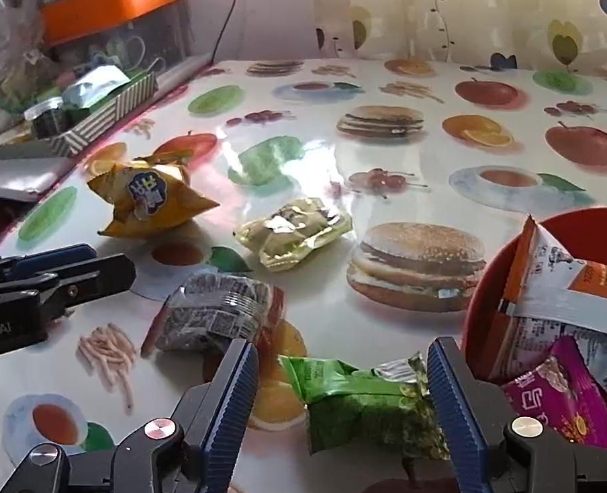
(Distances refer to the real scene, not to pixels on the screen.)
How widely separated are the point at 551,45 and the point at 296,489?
64.8cm

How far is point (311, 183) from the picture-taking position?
356mm

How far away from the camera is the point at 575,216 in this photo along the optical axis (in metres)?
0.201

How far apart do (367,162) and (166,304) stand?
8.40 inches

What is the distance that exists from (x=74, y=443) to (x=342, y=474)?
16.3 cm

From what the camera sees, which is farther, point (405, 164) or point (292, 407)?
point (405, 164)

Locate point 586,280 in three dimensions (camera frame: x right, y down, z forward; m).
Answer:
(0.125, 0.016, 0.152)

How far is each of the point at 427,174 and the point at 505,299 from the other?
0.577 ft

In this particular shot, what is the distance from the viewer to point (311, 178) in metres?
0.360

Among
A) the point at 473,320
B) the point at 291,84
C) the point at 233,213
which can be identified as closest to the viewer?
the point at 473,320

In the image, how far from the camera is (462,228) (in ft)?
0.933

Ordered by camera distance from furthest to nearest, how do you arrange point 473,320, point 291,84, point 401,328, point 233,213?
point 291,84
point 233,213
point 401,328
point 473,320

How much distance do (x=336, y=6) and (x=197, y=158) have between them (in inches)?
14.59

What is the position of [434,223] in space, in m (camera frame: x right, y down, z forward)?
(0.096, -0.016, 0.292)

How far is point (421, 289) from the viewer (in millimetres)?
251

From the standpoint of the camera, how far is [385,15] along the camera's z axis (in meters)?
0.540

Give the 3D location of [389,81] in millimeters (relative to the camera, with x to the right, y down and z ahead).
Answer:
(110, -217, 505)

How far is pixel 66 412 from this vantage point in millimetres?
223

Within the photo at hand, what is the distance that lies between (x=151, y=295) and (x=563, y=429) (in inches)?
10.55

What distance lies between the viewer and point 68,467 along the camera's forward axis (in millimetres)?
68

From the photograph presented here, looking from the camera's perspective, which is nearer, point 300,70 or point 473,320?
point 473,320

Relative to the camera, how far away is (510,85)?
45.7 centimetres

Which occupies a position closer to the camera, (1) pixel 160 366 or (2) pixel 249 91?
(1) pixel 160 366
